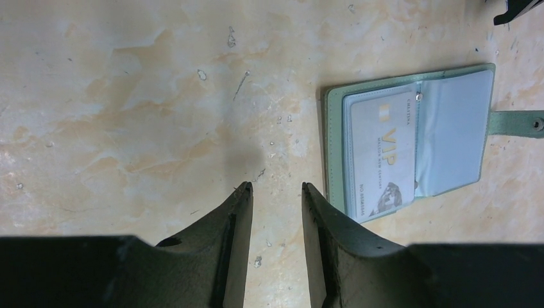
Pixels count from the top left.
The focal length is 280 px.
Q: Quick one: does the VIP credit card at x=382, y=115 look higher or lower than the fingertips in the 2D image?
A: higher
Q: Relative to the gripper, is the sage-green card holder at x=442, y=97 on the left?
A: no
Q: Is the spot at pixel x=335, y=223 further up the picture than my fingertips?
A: no
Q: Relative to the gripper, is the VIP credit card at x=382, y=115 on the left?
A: no
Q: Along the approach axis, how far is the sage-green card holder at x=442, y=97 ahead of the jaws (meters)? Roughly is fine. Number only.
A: 0.08
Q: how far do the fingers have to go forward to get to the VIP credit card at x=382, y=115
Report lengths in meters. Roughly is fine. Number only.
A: 0.06
